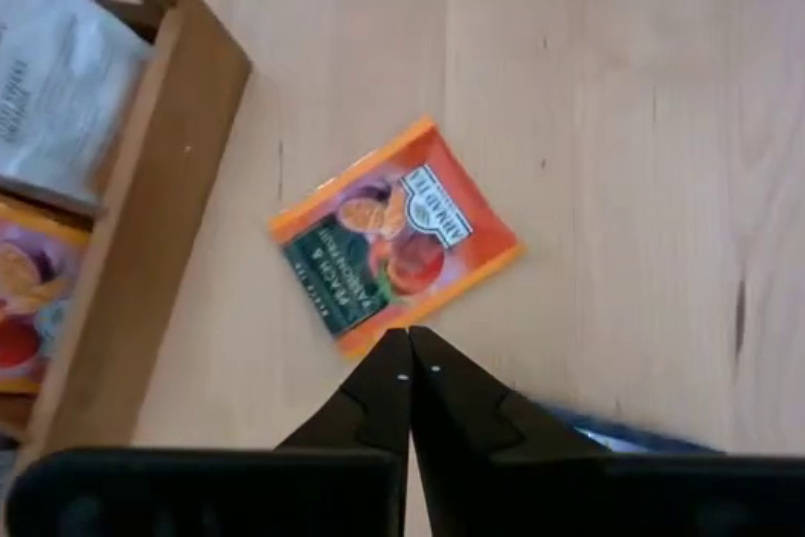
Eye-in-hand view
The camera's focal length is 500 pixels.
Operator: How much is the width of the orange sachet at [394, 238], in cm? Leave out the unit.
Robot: 7.4
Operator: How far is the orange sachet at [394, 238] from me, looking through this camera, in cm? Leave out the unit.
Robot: 18.4
